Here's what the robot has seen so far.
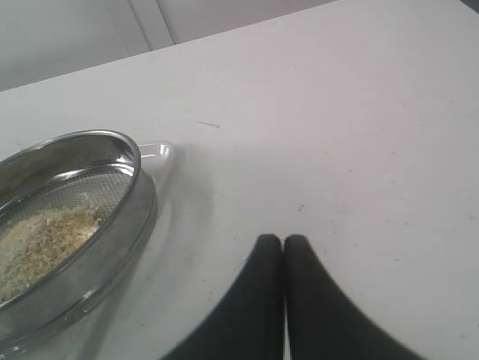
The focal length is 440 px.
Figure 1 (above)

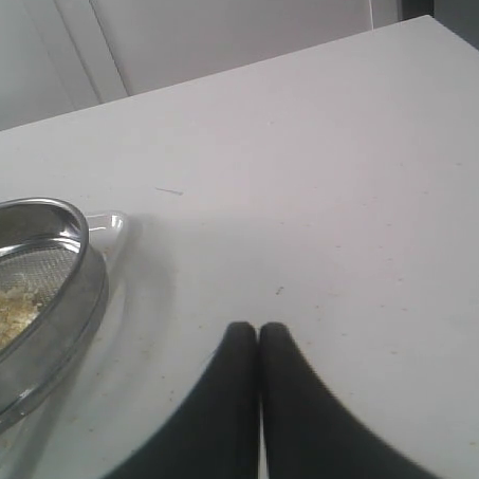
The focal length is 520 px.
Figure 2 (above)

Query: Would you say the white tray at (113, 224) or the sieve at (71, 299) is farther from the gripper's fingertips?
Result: white tray
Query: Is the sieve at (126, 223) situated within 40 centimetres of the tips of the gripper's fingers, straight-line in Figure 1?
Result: yep
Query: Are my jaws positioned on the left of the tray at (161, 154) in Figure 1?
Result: nope
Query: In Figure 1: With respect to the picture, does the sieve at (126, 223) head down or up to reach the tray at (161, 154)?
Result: up
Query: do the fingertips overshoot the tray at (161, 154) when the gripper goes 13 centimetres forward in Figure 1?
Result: nope
